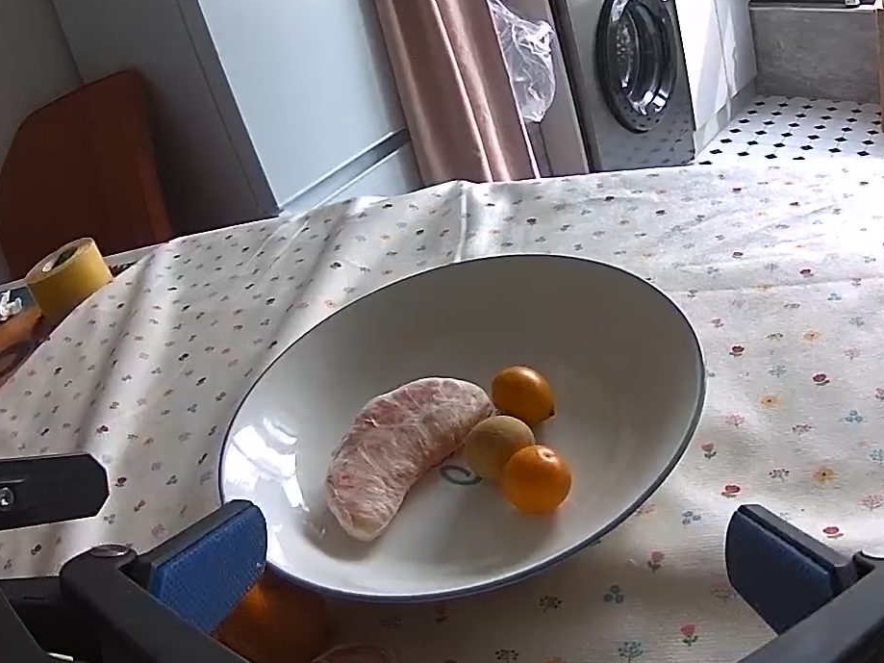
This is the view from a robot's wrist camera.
When the bowl seen at (614, 345) is moved to the small orange fruit seen at (539, 480), is the motion up or down in the image? down
Is the small orange fruit seen at (539, 480) less wide than 3 in? (yes/no) yes
Should the bowl seen at (614, 345) go left or right if it is to be horizontally centred in this photo? left
